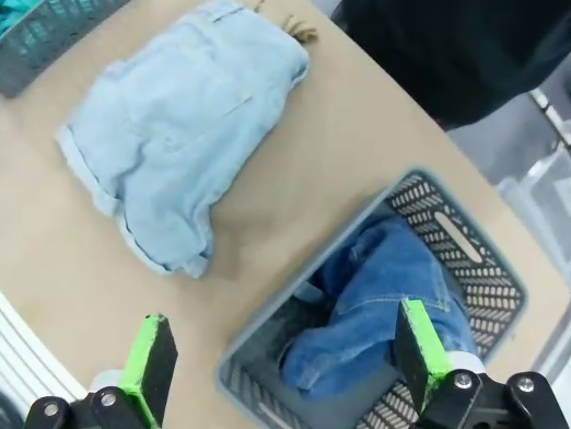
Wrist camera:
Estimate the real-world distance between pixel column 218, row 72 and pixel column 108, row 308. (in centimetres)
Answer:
That's roughly 30.9 centimetres.
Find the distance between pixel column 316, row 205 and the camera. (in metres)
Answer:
Approximately 0.501 metres.
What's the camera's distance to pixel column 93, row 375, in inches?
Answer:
Estimated at 17.1 inches.
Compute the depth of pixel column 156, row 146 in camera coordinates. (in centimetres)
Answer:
Roughly 40.5 centimetres.
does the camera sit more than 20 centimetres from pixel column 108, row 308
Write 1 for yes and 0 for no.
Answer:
1
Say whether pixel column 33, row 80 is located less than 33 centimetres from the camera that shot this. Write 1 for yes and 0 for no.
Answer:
0
